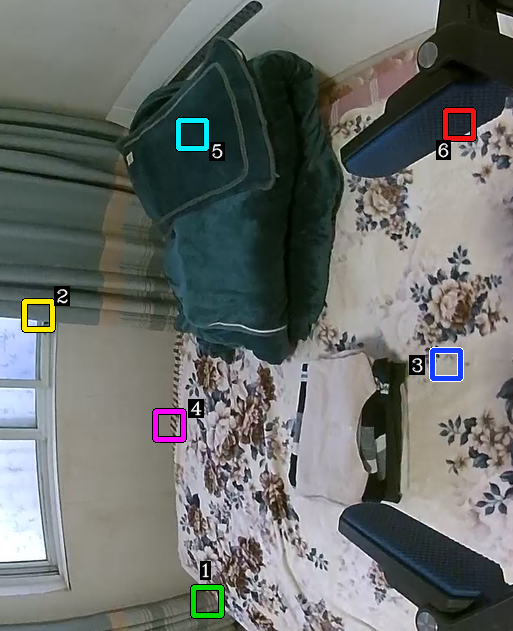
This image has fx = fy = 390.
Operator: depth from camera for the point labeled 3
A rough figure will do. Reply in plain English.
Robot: Somewhere near 60 centimetres.
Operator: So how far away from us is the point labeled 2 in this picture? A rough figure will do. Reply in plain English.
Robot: It's roughly 116 centimetres from the lens.
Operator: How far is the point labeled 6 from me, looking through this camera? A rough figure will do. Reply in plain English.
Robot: Roughly 9 centimetres.
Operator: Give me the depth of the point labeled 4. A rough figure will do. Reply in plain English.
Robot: Estimated at 150 centimetres.
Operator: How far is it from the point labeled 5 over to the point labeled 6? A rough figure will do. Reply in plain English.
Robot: roughly 79 centimetres
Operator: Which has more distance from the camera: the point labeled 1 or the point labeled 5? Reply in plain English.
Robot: The point labeled 1.
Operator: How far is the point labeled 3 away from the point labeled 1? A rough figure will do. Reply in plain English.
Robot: Roughly 164 centimetres.
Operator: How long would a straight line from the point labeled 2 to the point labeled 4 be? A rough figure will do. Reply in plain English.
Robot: About 68 centimetres.
